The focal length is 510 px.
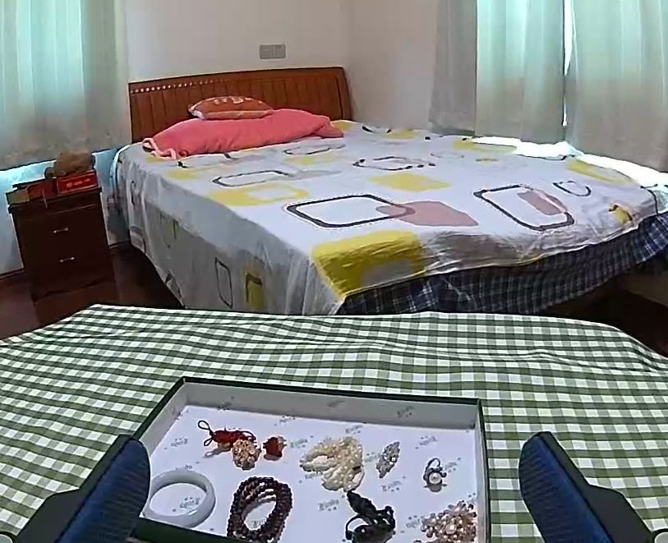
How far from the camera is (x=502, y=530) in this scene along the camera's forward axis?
363 millimetres

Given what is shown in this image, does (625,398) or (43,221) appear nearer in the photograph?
(625,398)

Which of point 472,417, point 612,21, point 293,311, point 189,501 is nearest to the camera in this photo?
point 189,501

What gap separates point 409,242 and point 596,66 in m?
1.292

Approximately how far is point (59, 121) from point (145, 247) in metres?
0.925

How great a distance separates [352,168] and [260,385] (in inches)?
45.47

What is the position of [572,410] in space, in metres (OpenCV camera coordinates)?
(0.268, 0.152, 0.508)

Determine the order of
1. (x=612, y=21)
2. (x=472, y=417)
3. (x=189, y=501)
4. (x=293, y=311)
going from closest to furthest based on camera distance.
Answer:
(x=189, y=501)
(x=472, y=417)
(x=293, y=311)
(x=612, y=21)

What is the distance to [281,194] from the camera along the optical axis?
48.91 inches

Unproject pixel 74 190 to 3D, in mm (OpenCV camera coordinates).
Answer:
(-1199, -388, 2115)

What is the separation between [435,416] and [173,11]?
2.738 metres

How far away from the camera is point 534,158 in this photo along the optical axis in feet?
5.842

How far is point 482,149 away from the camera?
6.419 ft

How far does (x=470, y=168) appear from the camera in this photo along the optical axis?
158.4 centimetres

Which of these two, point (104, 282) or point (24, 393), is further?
point (104, 282)

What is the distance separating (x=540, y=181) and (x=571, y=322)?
797 mm

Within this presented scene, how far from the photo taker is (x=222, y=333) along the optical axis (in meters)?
0.716

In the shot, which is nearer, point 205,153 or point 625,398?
point 625,398

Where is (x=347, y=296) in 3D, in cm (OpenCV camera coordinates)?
(2.2, 4.1, 85.8)

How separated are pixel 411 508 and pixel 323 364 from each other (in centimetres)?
25.7

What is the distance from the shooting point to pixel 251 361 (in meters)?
0.642

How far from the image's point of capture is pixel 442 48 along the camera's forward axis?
7.301 ft

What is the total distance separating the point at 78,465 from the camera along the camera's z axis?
0.449m
